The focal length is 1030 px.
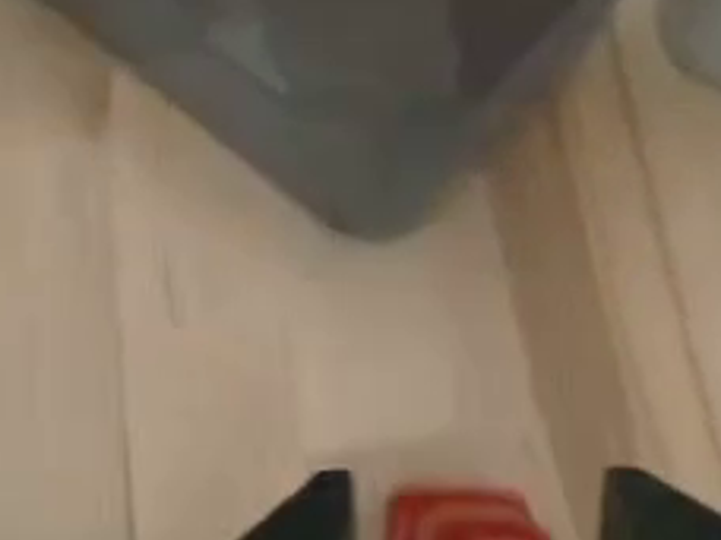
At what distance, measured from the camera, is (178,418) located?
0.277 meters

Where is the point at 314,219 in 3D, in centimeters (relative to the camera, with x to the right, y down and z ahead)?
(-1.3, -1.4, 30.2)

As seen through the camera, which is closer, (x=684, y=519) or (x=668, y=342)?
(x=684, y=519)

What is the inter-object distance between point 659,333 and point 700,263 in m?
0.027

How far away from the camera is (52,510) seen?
0.265 metres

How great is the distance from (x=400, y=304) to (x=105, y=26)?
0.387 ft

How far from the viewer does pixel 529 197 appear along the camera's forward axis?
31.0cm

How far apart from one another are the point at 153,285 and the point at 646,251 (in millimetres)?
145

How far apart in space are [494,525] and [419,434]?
0.183ft

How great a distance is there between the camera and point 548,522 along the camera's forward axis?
0.271 m

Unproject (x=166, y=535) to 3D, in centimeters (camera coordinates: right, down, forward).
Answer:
(-5.0, 6.9, 26.4)

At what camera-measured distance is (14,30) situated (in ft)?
1.059

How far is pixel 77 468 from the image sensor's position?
270 mm

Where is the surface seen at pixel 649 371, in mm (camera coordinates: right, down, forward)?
(83, 29, 290)

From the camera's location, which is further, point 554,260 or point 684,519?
point 554,260

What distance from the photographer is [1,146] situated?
307 mm

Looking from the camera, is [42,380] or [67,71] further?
[67,71]

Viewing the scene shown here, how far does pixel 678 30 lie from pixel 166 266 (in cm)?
17.3

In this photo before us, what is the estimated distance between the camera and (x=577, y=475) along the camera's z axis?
27.7cm

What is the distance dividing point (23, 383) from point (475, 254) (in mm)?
132

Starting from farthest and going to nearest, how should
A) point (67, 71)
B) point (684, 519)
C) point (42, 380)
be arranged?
point (67, 71) > point (42, 380) > point (684, 519)

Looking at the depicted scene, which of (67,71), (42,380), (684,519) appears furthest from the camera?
(67,71)

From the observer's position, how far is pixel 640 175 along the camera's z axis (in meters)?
0.316
